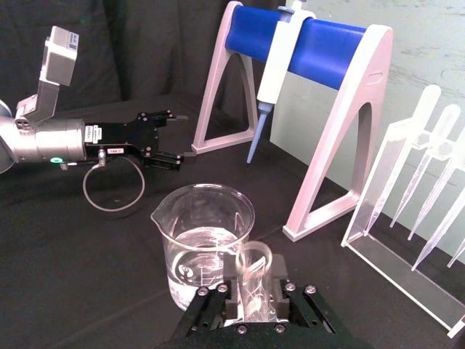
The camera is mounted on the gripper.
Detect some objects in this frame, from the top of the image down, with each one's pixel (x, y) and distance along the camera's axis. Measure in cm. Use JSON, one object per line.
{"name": "white micropipette", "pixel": [286, 34], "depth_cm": 36.0}
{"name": "white micropipette", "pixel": [423, 111], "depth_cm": 28.5}
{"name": "white micropipette", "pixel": [449, 116], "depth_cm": 27.0}
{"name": "clear acrylic rack", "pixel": [402, 137], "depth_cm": 30.4}
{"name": "glass beaker", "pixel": [198, 224], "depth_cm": 31.8}
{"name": "white micropipette", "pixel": [429, 244], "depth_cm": 32.1}

